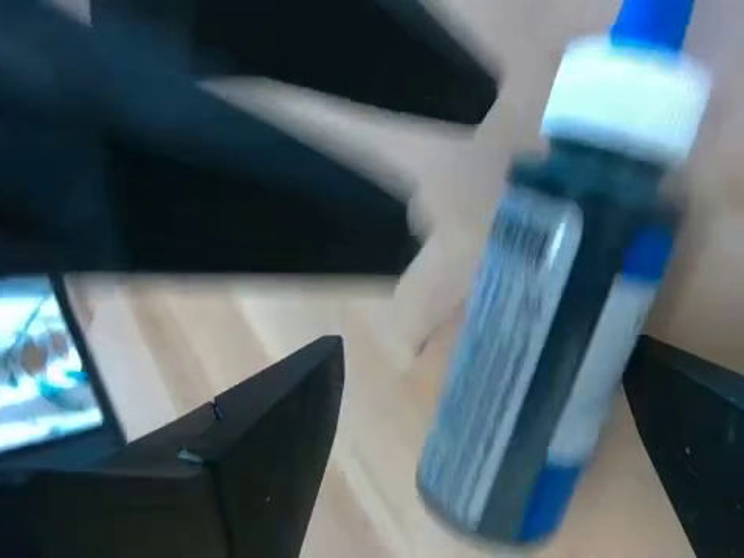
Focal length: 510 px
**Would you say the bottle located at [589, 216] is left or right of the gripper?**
Confirmed: right.

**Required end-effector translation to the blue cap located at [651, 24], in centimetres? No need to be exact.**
To get to the blue cap located at [651, 24]: 3 cm to the right, 7 cm up and 0 cm forward.

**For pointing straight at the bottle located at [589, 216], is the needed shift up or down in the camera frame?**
Head up to aim at the bottle located at [589, 216].

